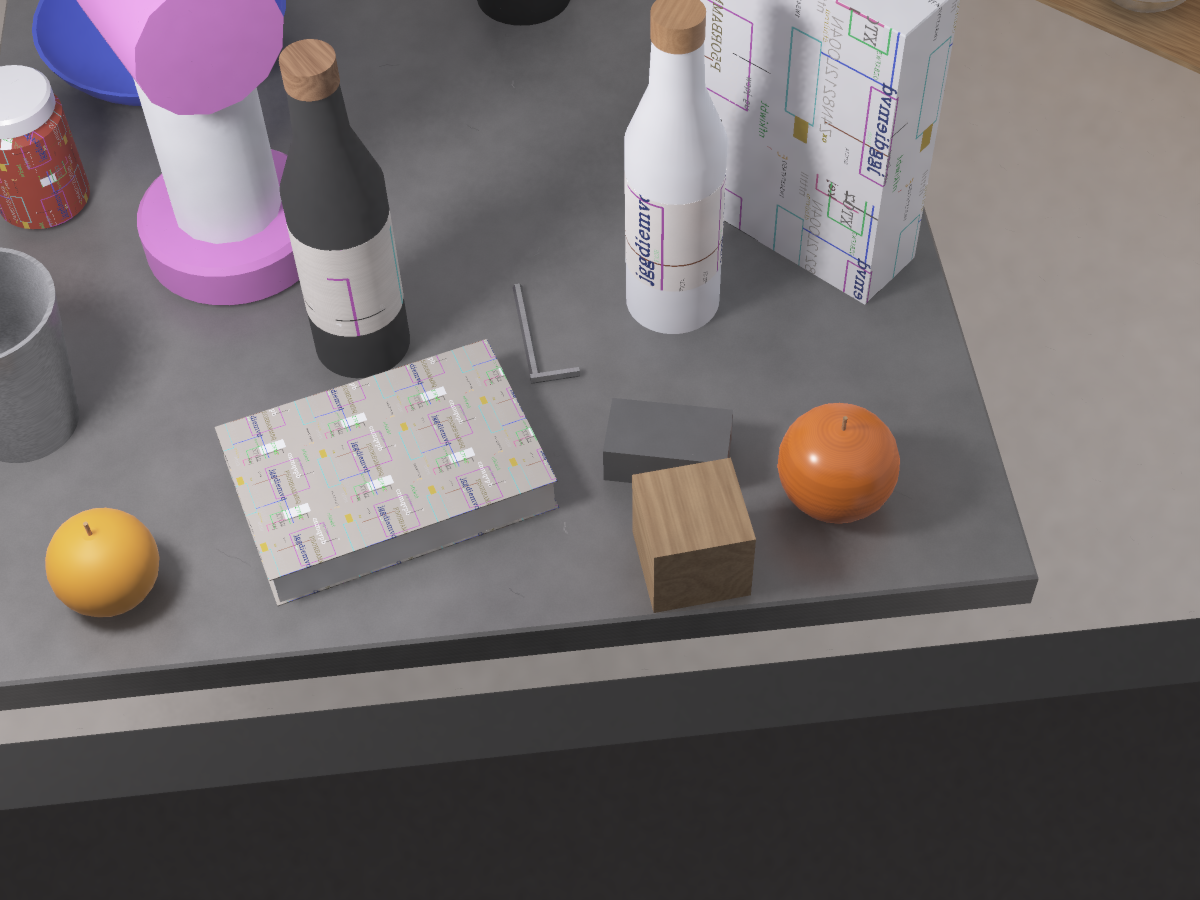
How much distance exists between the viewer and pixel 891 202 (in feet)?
3.491

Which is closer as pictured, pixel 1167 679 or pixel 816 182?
pixel 1167 679

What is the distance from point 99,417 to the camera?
108.2cm

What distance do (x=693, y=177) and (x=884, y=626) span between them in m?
0.998

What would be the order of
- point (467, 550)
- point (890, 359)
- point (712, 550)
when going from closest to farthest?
point (712, 550), point (467, 550), point (890, 359)

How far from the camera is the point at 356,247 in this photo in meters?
1.007

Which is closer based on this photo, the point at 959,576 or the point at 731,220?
the point at 959,576

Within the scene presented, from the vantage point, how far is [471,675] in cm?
188.0

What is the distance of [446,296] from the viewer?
113.6cm

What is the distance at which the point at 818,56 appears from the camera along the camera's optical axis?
39.65 inches

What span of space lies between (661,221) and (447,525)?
0.218m

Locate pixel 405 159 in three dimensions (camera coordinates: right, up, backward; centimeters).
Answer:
(-13.4, 20.1, -121.4)

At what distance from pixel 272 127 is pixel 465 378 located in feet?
0.968

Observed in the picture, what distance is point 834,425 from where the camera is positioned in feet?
3.236

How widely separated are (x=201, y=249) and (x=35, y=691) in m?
0.302

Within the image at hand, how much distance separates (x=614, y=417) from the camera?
1038mm

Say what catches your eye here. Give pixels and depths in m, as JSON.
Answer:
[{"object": "bottle", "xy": [339, 223], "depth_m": 0.988}, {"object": "hex key", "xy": [531, 347], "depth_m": 1.102}]

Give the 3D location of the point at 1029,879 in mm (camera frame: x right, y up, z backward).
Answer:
(144, -144, -589)
